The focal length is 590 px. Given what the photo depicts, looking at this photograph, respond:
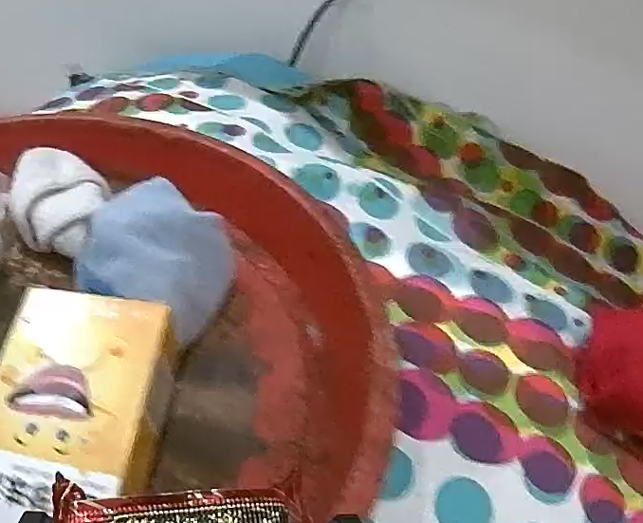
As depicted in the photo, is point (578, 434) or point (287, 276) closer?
point (578, 434)

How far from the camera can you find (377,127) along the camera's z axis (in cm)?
39.2

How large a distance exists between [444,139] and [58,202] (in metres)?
0.249

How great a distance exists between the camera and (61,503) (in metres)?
0.099

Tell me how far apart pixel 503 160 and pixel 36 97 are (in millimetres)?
521

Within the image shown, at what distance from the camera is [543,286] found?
1.021 feet

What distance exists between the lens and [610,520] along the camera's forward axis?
0.661 feet

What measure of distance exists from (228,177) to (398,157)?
14.5 centimetres

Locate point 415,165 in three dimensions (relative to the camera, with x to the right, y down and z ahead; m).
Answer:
(0.064, -0.065, 0.387)

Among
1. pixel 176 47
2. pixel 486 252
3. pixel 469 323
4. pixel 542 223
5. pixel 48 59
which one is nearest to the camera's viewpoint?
pixel 469 323

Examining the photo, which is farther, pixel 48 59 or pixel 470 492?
pixel 48 59

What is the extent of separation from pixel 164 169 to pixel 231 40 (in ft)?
0.626

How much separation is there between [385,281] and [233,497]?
19.2 cm

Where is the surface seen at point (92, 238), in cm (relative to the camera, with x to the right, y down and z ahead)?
(-8.1, -1.0, 19.9)

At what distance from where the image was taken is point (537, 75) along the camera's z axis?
0.337 meters

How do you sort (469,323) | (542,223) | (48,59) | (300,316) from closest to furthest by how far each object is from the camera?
(300,316) < (469,323) < (542,223) < (48,59)

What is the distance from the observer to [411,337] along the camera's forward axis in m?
0.259

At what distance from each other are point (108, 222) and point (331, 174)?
149 mm

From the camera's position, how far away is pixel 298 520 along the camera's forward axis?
0.355 ft

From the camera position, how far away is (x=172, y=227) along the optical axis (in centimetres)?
22.0

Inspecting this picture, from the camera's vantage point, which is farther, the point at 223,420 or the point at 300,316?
the point at 300,316

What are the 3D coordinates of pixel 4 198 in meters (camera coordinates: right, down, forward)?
(-0.146, -0.035, 0.246)

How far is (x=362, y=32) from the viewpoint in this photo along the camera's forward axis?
15.13 inches
